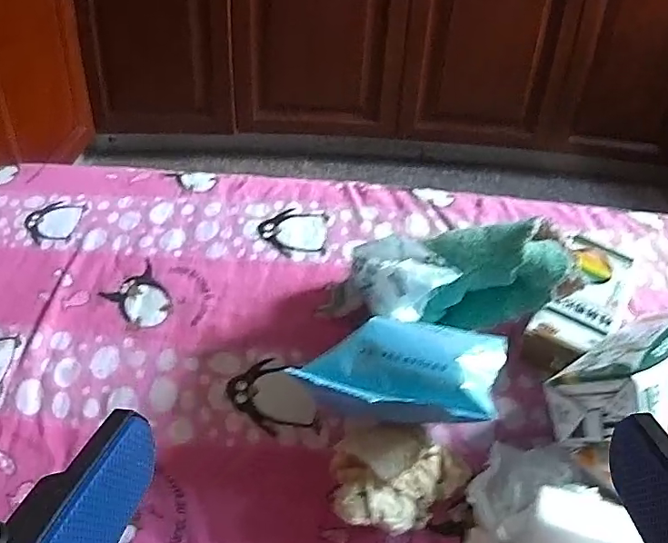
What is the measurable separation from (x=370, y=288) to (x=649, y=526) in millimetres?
206

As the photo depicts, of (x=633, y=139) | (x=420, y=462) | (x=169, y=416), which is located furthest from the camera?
(x=633, y=139)

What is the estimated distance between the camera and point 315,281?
368mm

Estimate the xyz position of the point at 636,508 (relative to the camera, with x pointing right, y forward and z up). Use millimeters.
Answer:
(58, 91, -47)

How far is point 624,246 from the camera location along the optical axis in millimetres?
403

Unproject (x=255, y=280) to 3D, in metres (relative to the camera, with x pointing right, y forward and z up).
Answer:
(-0.051, 0.366, -0.006)

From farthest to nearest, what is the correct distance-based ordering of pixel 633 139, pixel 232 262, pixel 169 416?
pixel 633 139
pixel 232 262
pixel 169 416

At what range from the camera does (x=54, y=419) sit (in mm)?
281

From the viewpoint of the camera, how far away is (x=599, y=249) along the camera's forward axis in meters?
0.355

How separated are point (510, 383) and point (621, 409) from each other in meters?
0.095

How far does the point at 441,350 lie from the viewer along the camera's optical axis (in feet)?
0.780

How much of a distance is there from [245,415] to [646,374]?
20.2cm

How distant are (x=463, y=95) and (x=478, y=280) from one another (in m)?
1.098

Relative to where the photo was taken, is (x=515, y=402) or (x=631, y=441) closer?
(x=631, y=441)

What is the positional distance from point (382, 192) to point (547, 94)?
1.025 m

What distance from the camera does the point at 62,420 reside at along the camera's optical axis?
281 mm

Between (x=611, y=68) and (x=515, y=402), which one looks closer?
(x=515, y=402)

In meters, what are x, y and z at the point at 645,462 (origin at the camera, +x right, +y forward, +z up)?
(0.058, 0.090, -0.037)

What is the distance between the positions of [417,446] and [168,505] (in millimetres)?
126

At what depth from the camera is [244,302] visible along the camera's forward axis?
35.2 centimetres

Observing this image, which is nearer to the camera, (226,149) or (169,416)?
(169,416)

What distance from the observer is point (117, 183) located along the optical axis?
0.441 m

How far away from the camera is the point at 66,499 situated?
80 millimetres
